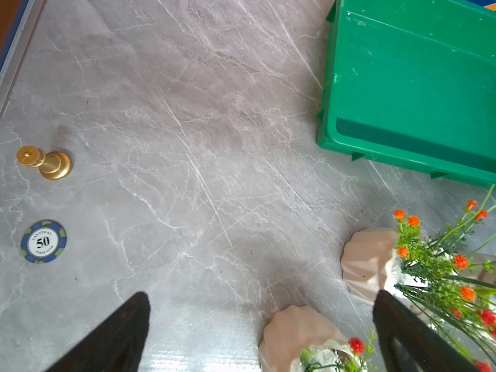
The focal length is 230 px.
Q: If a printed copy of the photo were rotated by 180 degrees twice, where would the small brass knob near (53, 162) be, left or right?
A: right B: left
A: B
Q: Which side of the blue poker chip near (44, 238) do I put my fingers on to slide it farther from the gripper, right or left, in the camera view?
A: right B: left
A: A
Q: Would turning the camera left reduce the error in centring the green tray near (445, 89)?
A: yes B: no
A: B
